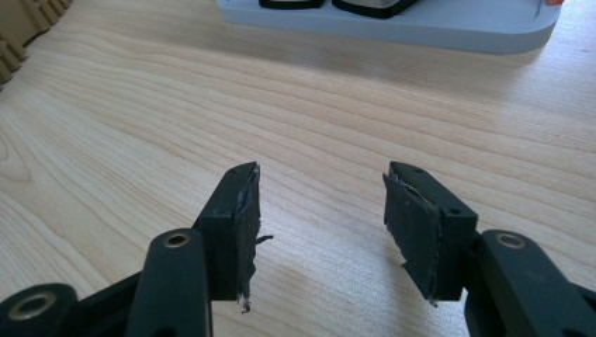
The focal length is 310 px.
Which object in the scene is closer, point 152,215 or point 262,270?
point 262,270

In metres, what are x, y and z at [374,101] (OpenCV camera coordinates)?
(0.042, -0.036, 0.166)

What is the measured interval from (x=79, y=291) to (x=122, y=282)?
97 millimetres

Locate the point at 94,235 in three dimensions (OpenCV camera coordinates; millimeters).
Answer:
(-100, 33, 151)

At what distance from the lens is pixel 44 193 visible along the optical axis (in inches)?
6.97

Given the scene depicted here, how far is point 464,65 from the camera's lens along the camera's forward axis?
0.168 metres

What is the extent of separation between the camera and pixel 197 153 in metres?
0.170

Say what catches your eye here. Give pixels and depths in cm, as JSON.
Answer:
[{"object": "pale wooden table", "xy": [106, 127], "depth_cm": 20.3}]

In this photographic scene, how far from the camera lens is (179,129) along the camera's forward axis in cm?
18.6

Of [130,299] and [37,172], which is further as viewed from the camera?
[37,172]

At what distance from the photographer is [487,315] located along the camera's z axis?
62 mm

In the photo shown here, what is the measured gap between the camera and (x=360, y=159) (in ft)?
0.476

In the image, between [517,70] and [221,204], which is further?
[517,70]

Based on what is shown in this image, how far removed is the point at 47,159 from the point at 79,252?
88mm

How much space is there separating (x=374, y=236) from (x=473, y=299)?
2.16 inches

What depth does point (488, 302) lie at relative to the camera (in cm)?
6.2

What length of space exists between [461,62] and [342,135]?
0.271ft

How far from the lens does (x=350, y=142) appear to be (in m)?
0.152
